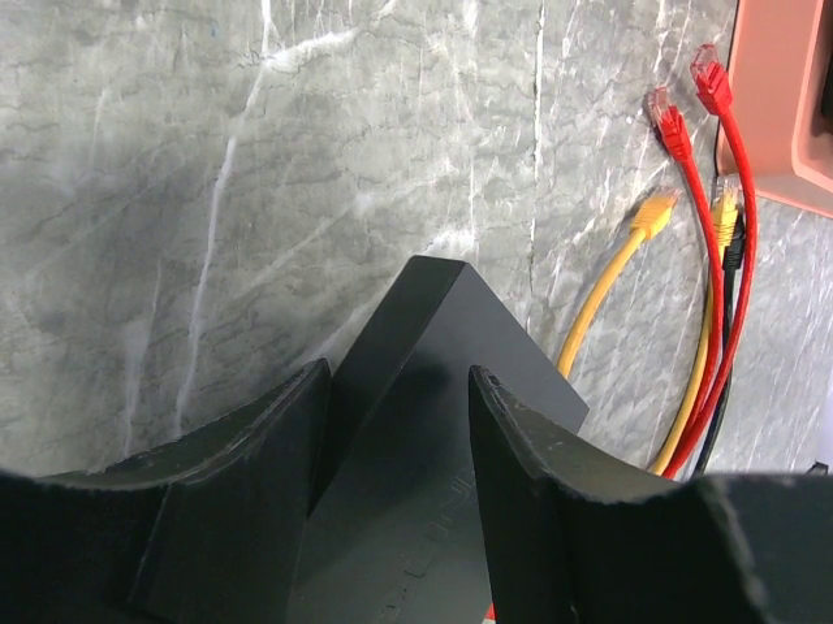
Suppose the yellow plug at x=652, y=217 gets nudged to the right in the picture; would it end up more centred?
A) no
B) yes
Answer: A
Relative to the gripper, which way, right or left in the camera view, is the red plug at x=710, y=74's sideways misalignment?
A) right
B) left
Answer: A
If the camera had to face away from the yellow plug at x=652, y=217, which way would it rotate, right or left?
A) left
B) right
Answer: A
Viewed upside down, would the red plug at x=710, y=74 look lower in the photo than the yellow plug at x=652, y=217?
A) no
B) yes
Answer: B
